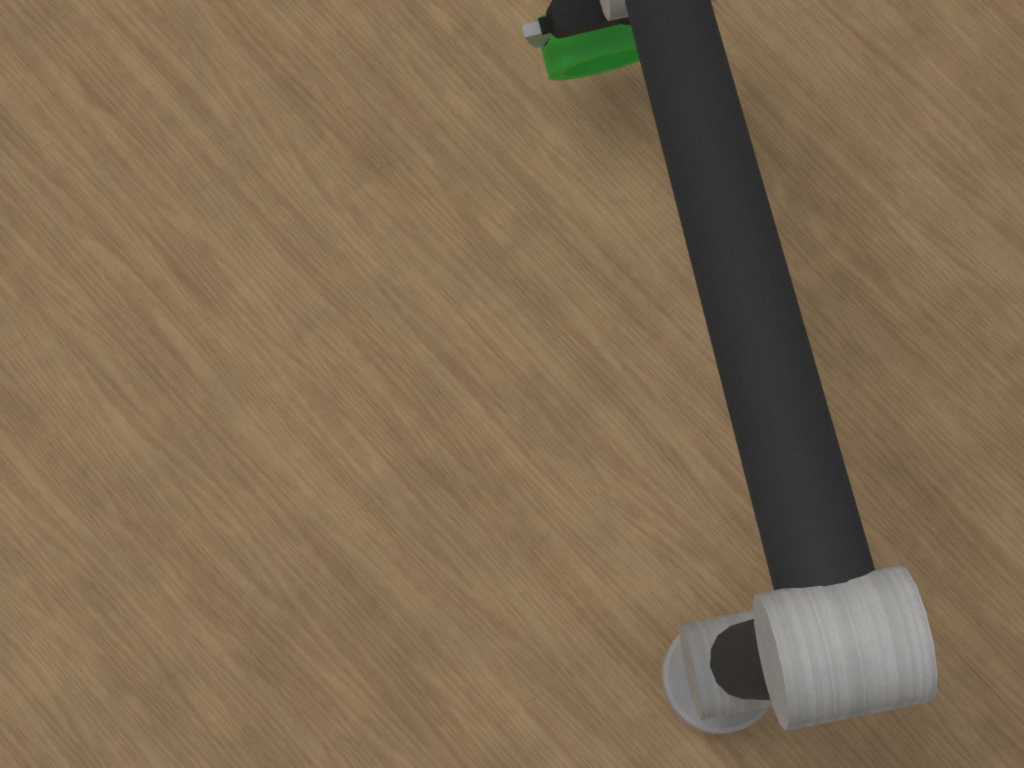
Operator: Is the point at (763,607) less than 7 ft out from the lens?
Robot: yes
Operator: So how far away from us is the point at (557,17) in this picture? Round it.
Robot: ~5 ft
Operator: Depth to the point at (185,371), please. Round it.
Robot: ~6 ft
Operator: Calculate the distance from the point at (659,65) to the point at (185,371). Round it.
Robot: ~2 ft
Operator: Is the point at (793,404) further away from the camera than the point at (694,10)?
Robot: no
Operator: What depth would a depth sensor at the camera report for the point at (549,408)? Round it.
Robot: ~6 ft
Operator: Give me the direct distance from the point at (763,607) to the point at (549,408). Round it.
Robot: ~2 ft
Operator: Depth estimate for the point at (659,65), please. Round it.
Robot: ~4 ft
